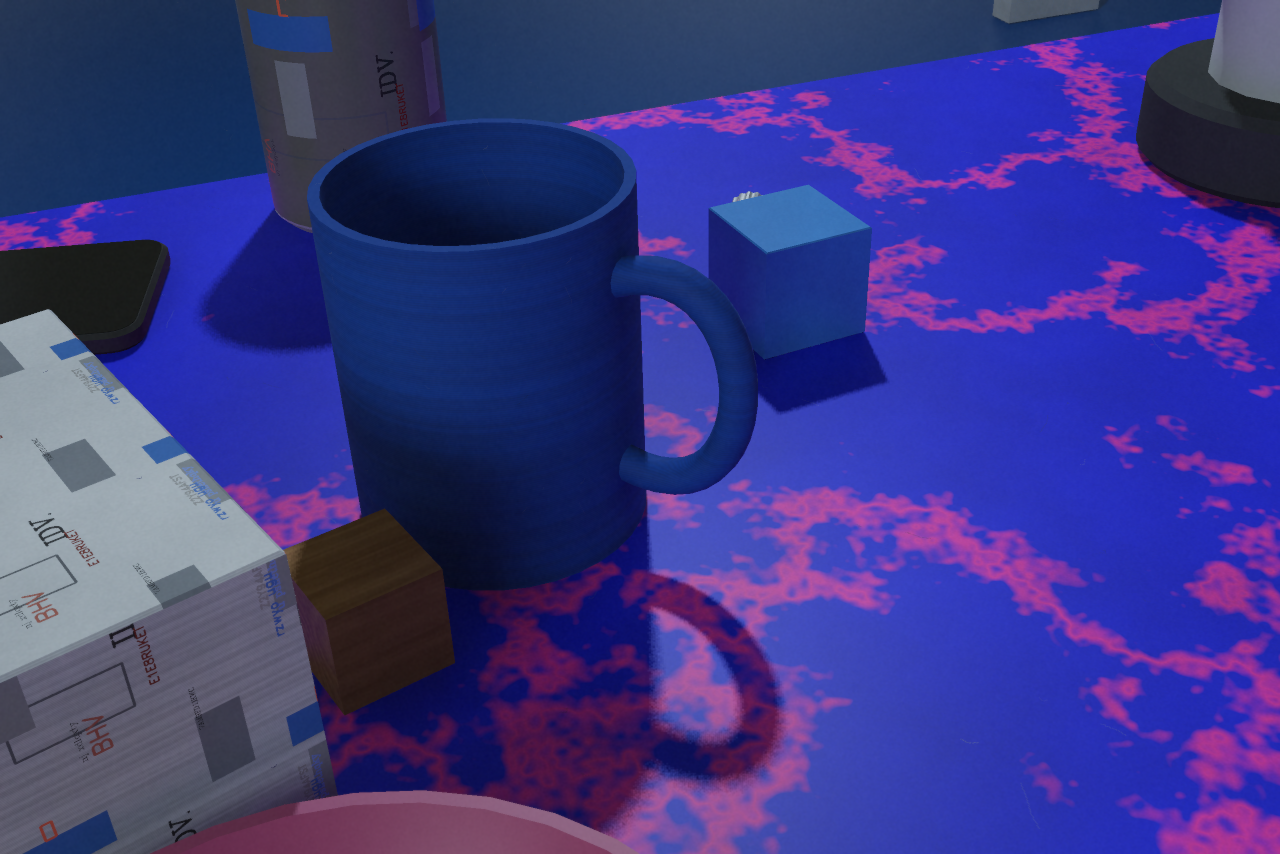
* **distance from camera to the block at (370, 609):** 325 millimetres
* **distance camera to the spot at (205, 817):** 273 millimetres
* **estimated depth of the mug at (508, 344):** 331 millimetres
